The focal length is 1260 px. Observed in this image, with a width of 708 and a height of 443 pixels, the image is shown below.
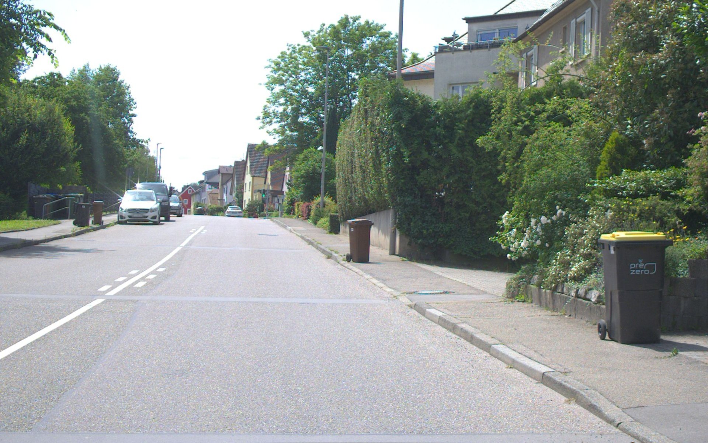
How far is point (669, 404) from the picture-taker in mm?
8993

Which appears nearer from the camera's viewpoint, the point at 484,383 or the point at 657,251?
the point at 484,383

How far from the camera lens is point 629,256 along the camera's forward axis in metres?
12.2

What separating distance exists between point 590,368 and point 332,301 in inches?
321

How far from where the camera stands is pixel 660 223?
1492cm

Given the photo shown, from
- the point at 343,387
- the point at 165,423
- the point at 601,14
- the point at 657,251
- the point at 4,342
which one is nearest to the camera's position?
the point at 165,423

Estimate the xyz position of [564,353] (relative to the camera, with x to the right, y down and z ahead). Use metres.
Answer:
(2.01, 1.28, 11.94)

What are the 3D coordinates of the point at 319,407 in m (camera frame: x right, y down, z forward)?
(-0.24, 1.39, 9.29)

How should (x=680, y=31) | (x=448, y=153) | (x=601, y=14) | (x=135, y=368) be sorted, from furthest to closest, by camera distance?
(x=601, y=14), (x=448, y=153), (x=680, y=31), (x=135, y=368)

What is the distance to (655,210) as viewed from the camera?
14935 mm

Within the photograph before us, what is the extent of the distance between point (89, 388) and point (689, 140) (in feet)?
29.4

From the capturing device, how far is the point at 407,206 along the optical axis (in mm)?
29918

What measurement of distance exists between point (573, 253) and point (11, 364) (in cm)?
755

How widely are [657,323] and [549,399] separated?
274 cm

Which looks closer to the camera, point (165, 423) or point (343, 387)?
point (165, 423)

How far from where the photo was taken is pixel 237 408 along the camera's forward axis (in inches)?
362

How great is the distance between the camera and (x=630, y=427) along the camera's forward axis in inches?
330

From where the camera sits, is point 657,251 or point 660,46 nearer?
point 657,251

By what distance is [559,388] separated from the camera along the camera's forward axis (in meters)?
10.0

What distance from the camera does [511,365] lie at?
11779 millimetres

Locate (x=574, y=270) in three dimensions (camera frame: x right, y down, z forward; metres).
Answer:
(2.78, 0.66, 15.75)

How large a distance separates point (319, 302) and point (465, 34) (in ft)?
153

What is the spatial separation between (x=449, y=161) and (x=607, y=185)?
43.9 ft
